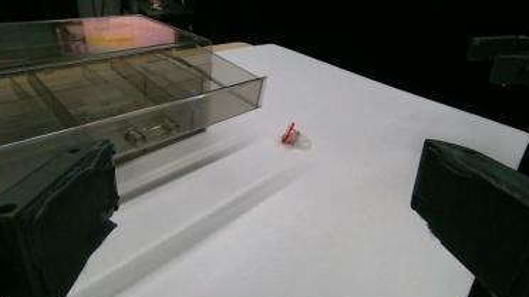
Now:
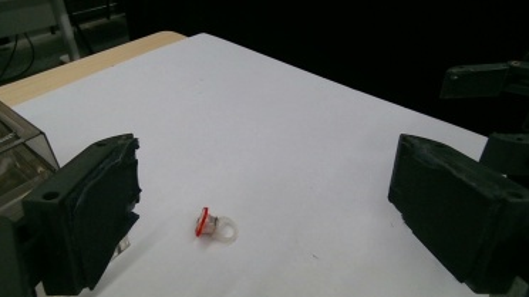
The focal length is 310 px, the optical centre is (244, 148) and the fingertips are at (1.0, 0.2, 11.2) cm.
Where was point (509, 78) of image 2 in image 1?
[517, 47]
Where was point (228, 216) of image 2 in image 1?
[306, 135]
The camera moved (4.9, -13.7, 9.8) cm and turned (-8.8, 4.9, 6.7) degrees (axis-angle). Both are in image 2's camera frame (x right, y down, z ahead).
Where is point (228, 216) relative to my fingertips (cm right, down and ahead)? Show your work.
Same point in image 1: (306, 135)
Lens distortion: small
Corrected for the turn = (306, 135) rotated by (8.8, -4.9, -6.7) degrees = (275, 81)
Shift in y = 81 − 216 = -135 px
Pixels from centre = 81 − 148 = -67 px
Depth = (focal length × move down − pixels from centre × move ahead) / shift = (310 × (-13.7) − (-67) × 9.8) / (-135) = (-4247 − (-656.6)) / (-135) = -3590.4 / (-135) = 26.6 cm
Right of the camera = (x − centre x) × depth / focal length = (228 − 244) × 26.6 / 310 = -1.4 cm
Down from the camera = (y − centre y) × depth / focal length = (216 − 148) × 26.6 / 310 = 5.8 cm
Offset = (right, down, depth) − fingertips = (-1.4, 5.8, 26.6) − (1.0, 0.2, 11.2) = (-2.4, 5.6, 15.4) cm
Would closing now pinch that exact spot? no
